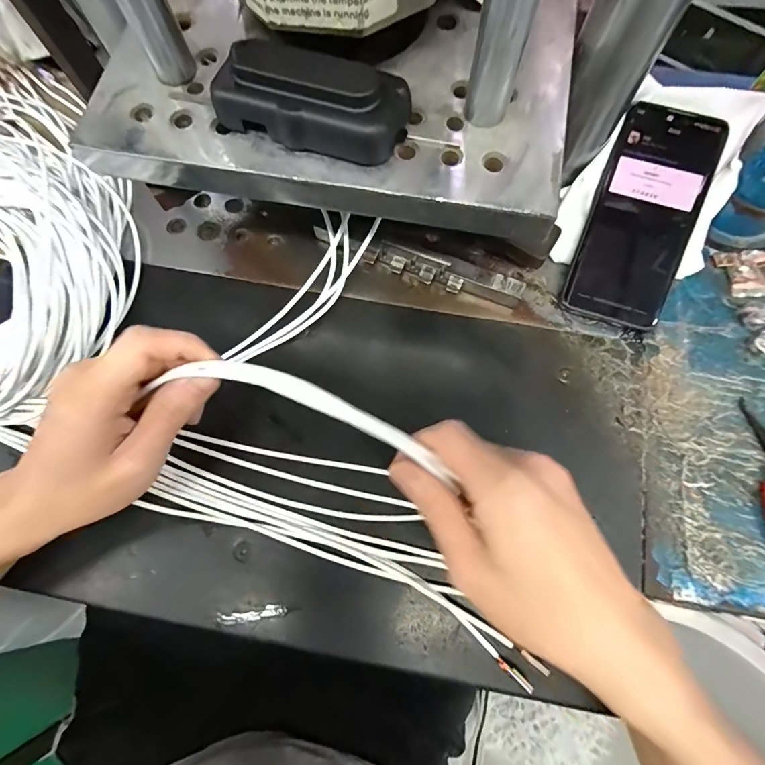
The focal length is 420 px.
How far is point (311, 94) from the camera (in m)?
0.22
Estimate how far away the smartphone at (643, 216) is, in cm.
31.9
